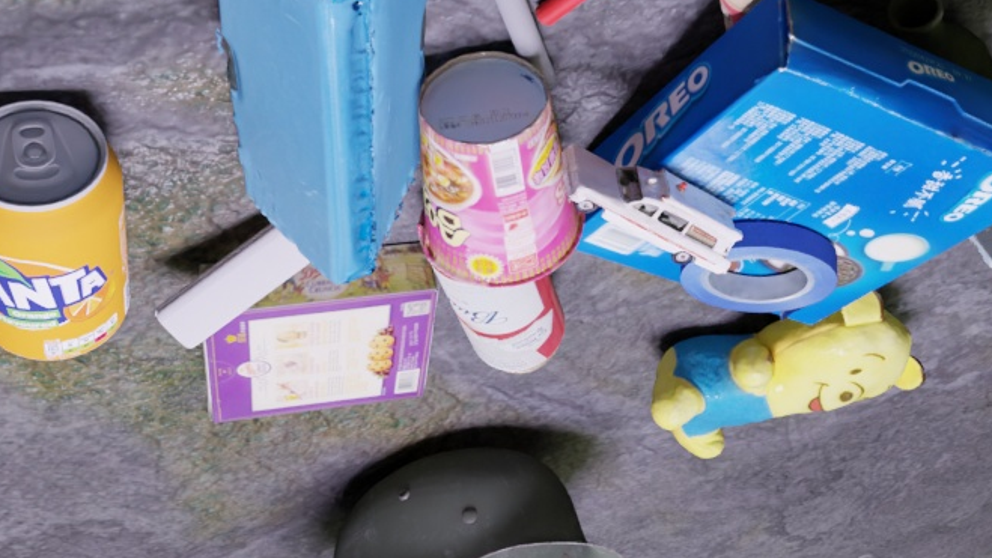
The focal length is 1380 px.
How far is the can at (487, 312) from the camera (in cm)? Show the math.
Edge pixels: (433, 257), (555, 352)
Physical size: about 10.0 cm
Apparent size = sqrt((555 - 433)^2 + (352 - 257)^2) = 155 px
Distance from the camera = focal length * physical size / apparent size = 1380 * 10.0 / 155 = 89.0 cm
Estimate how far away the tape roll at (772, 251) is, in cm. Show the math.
Edge pixels: (682, 268), (837, 281)
Physical size: about 9.4 cm
Apparent size = sqrt((837 - 682)^2 + (281 - 268)^2) = 156 px
Distance from the camera = focal length * physical size / apparent size = 1380 * 9.4 / 156 = 83.2 cm
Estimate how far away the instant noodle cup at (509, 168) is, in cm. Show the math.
Edge pixels: (499, 52), (499, 285)
Physical size: about 13.0 cm
Apparent size = 285 - 52 = 233 px
Distance from the camera = focal length * physical size / apparent size = 1380 * 13.0 / 233 = 77.0 cm
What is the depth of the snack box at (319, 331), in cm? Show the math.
Edge pixels: (202, 348), (434, 316)
Physical size: about 15.6 cm
Apparent size = sqrt((434 - 202)^2 + (348 - 316)^2) = 234 px
Distance from the camera = focal length * physical size / apparent size = 1380 * 15.6 / 234 = 92.0 cm
